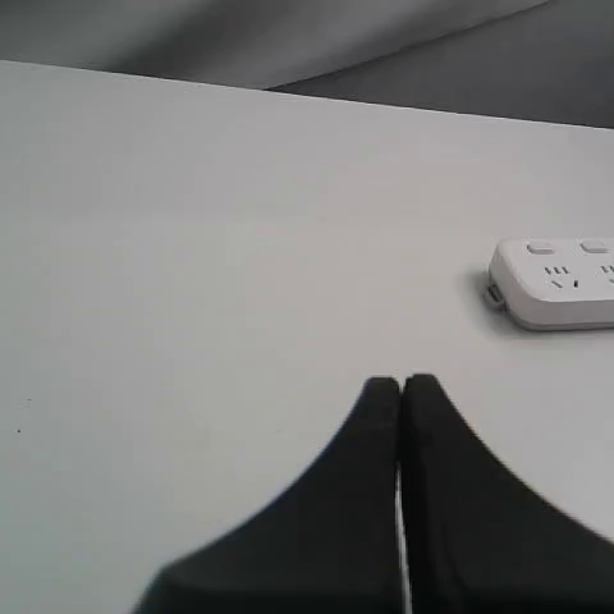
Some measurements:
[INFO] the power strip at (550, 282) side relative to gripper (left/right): right
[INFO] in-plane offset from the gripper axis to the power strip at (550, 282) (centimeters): right: 9, down: 7
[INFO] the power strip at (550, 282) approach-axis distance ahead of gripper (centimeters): 27
